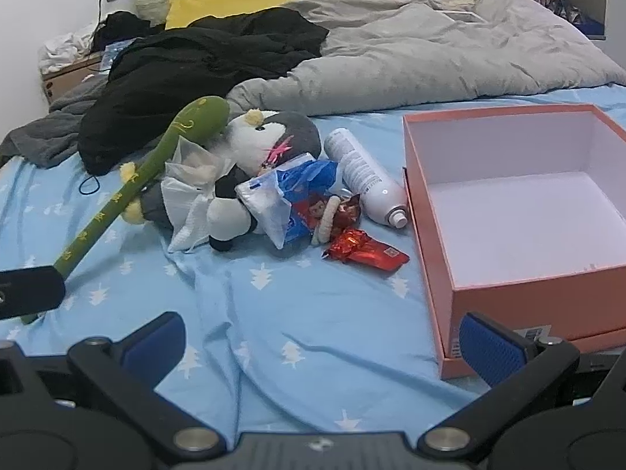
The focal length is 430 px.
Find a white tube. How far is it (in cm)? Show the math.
Position in the image: (366, 178)
Edge pixels: (353, 192), (381, 167)
Apparent span = sqrt((381 - 353)^2 + (192 - 167)^2) = 38 px
True span ≈ 5.2 cm
Depth = focal length * true span / apparent span = 430 * 5.2 / 38 = 58.8 cm
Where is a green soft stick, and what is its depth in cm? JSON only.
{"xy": [205, 118], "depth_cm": 59.7}
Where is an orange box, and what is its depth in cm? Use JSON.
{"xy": [548, 222], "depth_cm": 52.6}
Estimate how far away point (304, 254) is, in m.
0.553
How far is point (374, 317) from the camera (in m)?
0.449
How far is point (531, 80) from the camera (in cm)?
82.6
